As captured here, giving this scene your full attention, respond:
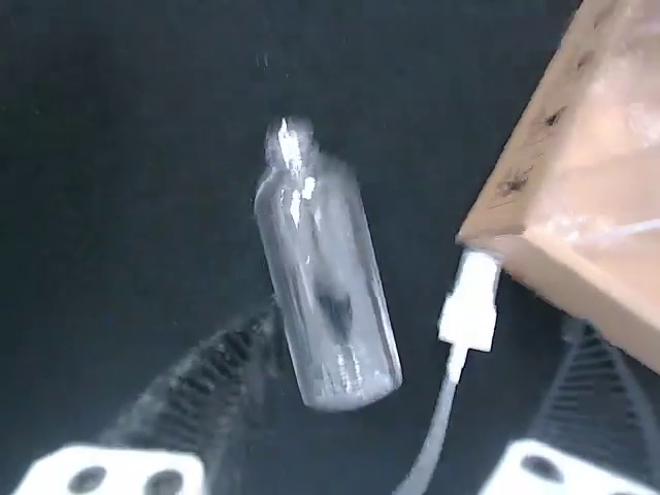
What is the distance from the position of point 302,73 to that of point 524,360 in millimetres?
172

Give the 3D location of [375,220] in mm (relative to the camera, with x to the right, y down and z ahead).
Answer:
(24, -10, 214)

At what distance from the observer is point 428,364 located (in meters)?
0.220

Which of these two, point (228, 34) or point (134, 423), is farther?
point (228, 34)

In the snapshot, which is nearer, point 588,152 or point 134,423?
point 134,423

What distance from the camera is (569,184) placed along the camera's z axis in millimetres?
235

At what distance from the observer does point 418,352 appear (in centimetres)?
21.9

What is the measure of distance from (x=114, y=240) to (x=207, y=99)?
0.070m

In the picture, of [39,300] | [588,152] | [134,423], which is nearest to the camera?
[134,423]

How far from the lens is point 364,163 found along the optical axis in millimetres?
212

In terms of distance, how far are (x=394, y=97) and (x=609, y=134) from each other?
0.385 feet

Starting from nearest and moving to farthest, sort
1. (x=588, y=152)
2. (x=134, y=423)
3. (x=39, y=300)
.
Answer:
(x=134, y=423), (x=39, y=300), (x=588, y=152)

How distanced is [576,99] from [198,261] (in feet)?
0.553

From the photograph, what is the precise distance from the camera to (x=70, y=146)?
0.623 ft

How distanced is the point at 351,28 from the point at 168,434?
187mm

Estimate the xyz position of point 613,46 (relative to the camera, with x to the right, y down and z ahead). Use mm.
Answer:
(118, -79, 191)

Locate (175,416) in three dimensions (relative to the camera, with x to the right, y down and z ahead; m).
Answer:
(-0.028, 0.034, 0.090)

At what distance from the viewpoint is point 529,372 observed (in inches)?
9.10

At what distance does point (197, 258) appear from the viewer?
19.8 cm

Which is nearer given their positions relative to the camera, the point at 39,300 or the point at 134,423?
the point at 134,423

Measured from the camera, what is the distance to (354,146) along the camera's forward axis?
21.1 cm

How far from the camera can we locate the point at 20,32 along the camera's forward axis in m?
0.187

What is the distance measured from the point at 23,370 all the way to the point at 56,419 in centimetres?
2.3
